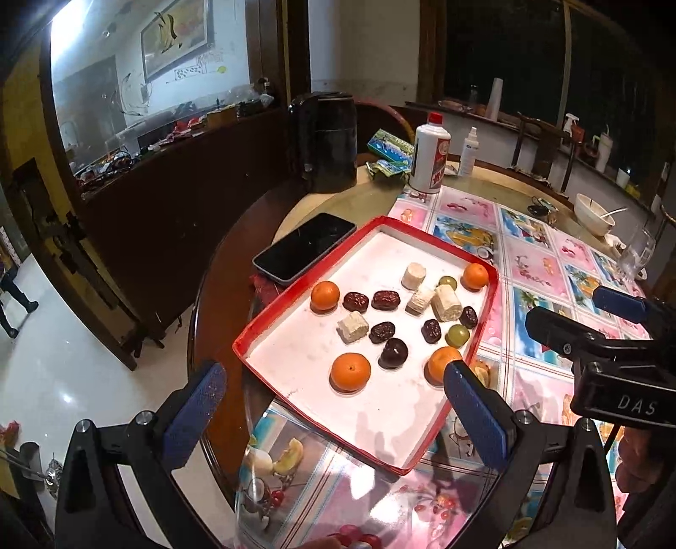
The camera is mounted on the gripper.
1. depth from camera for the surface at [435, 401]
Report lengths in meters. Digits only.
0.224
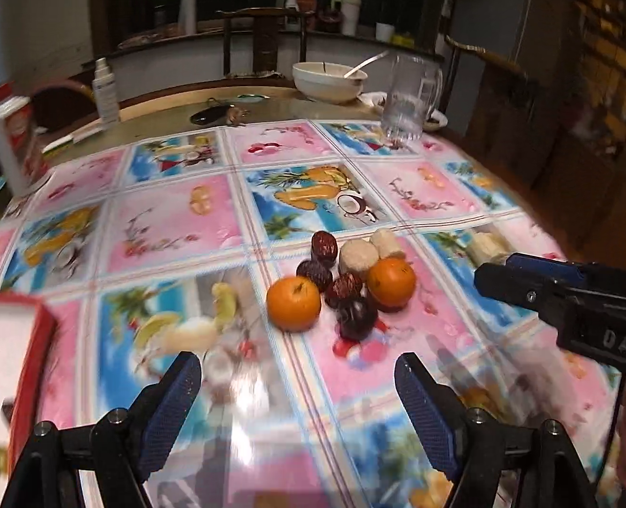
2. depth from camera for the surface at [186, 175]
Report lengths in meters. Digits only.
0.319
